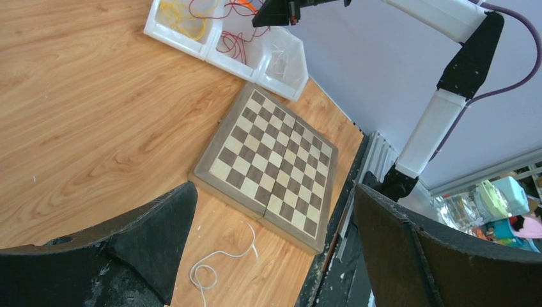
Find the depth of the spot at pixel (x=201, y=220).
44.2 centimeters.
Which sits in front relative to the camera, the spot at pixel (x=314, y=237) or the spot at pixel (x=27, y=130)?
The spot at pixel (x=27, y=130).
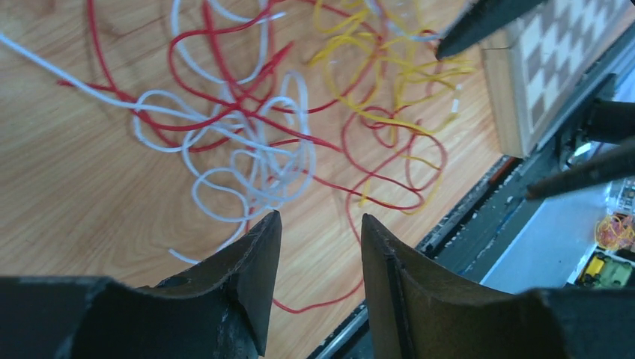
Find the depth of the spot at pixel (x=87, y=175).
13.9 centimeters.
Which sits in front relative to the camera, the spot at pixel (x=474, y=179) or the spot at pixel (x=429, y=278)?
The spot at pixel (x=429, y=278).
